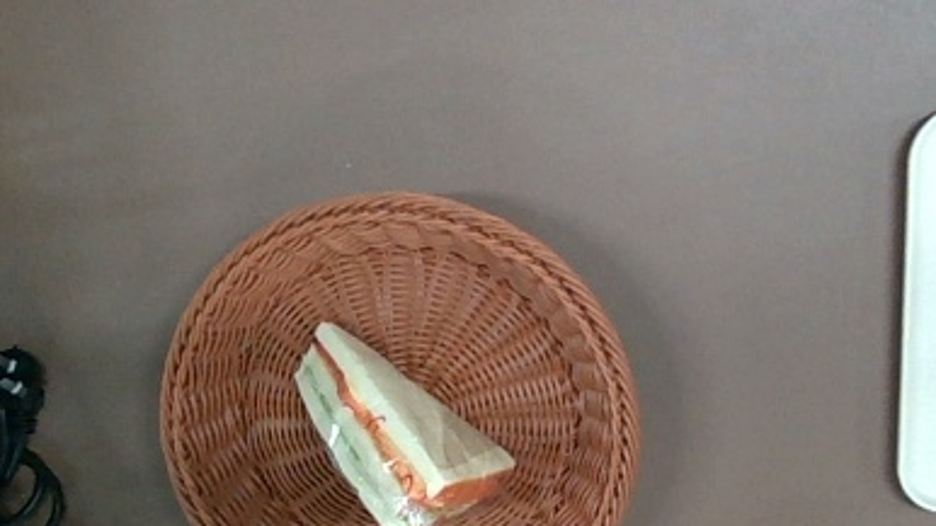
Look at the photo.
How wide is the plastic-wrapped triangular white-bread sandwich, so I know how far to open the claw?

7.1 centimetres.

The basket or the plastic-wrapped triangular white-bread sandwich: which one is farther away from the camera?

The basket.

